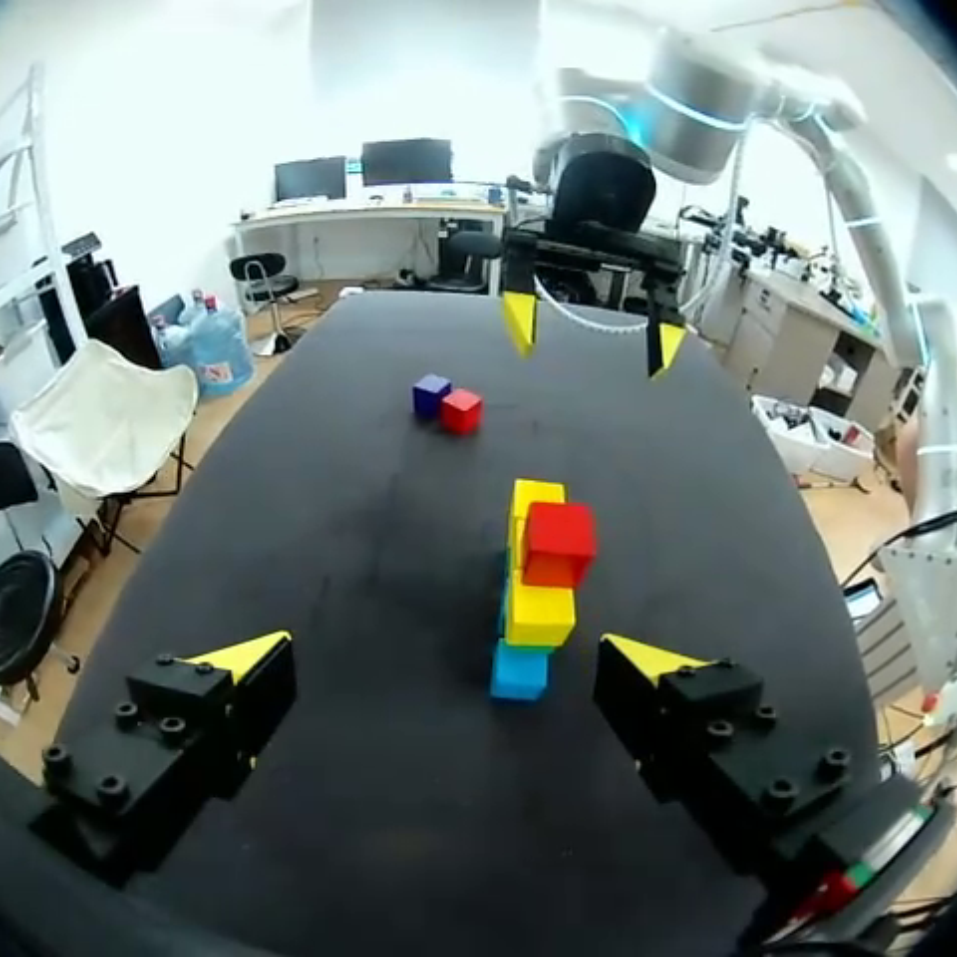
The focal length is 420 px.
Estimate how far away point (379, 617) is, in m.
0.286
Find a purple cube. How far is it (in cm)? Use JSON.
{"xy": [427, 393], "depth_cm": 43.6}
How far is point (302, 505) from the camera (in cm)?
36.0
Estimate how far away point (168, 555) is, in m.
0.313
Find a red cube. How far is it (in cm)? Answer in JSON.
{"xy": [559, 539], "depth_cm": 18.9}
